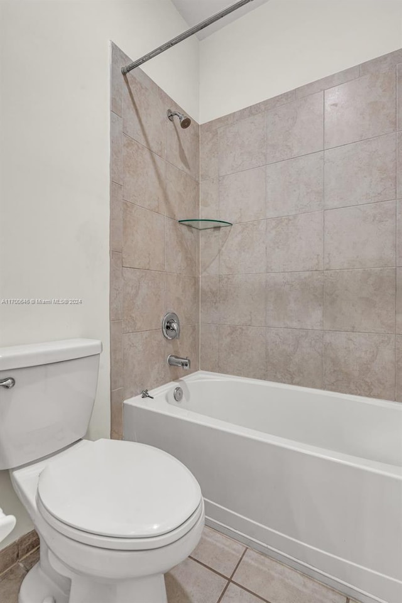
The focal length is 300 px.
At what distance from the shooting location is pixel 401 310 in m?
1.47

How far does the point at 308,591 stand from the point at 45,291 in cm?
143

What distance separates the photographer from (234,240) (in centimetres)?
196

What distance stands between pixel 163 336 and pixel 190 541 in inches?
43.9

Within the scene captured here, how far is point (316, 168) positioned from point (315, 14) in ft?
2.81

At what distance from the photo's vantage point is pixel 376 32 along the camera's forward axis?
151cm

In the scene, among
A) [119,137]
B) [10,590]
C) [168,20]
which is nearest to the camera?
[10,590]

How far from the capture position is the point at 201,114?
2096 millimetres

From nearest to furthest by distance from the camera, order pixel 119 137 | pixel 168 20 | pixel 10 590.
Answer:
1. pixel 10 590
2. pixel 119 137
3. pixel 168 20

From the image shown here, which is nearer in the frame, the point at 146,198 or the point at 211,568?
the point at 211,568

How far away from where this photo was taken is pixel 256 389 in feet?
5.92

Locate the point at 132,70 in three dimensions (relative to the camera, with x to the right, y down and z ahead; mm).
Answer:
(-356, -1205, 1553)

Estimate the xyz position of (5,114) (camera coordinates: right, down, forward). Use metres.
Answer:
(-0.67, -0.64, 1.02)

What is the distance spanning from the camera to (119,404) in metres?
1.48

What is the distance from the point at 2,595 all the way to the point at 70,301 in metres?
1.01

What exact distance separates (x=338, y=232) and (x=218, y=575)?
5.32ft

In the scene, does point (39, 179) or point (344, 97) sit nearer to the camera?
point (39, 179)

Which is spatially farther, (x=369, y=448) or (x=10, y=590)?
(x=369, y=448)

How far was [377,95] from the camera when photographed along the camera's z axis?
151 cm

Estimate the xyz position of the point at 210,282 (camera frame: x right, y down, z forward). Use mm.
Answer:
(63, -133, 2068)

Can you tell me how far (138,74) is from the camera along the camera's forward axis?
5.18ft

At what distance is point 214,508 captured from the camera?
50.5 inches

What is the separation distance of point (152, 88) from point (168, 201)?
2.00ft
